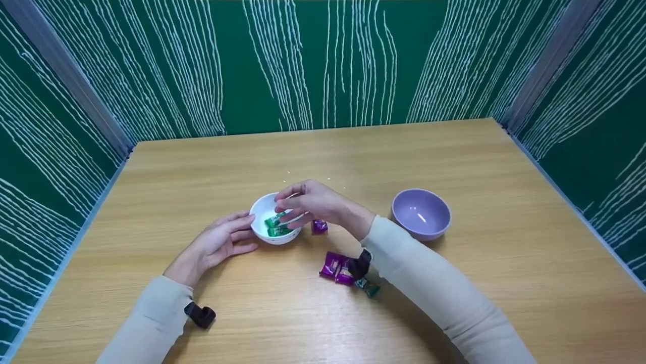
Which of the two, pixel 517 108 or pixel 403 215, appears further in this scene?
pixel 517 108

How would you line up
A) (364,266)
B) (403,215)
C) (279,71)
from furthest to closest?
(279,71)
(403,215)
(364,266)

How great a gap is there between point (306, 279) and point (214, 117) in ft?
1.773

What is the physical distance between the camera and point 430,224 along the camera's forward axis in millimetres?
537

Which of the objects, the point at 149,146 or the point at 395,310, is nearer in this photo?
the point at 395,310

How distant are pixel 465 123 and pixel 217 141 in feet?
2.493

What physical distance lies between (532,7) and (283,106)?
633mm

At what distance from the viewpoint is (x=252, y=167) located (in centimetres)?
72.3

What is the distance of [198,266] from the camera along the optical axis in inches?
18.16

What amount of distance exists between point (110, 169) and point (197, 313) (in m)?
0.608

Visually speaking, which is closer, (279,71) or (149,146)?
(279,71)

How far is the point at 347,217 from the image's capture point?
44.0cm

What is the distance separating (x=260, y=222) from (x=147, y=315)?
258mm

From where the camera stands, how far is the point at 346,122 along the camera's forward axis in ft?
2.680

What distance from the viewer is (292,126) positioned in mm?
817

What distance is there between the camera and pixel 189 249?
45.9 centimetres

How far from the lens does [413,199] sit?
0.554 meters

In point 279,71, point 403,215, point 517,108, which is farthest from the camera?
point 517,108

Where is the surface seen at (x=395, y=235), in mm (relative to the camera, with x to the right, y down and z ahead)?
(131, 79, 410)

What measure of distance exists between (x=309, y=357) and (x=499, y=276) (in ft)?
1.230

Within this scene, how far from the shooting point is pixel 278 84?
715mm

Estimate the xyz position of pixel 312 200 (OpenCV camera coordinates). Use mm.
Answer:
(4, 28, 459)

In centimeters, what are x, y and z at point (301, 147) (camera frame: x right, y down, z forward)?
(-2.5, -10.6, 77.6)
